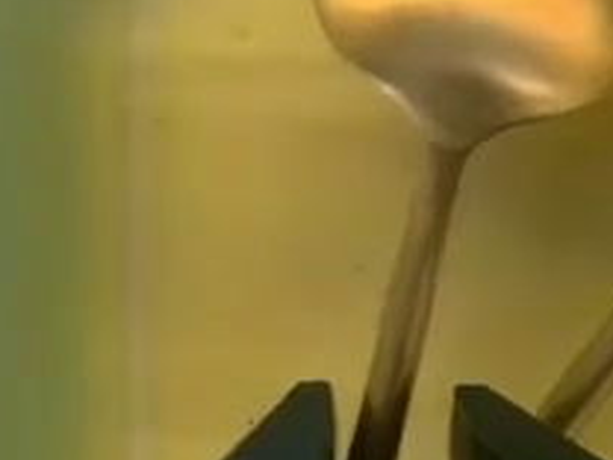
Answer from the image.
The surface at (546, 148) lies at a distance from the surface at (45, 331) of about 2.8in.
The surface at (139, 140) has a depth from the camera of 5.4in.
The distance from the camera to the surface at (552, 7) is 3.8in.
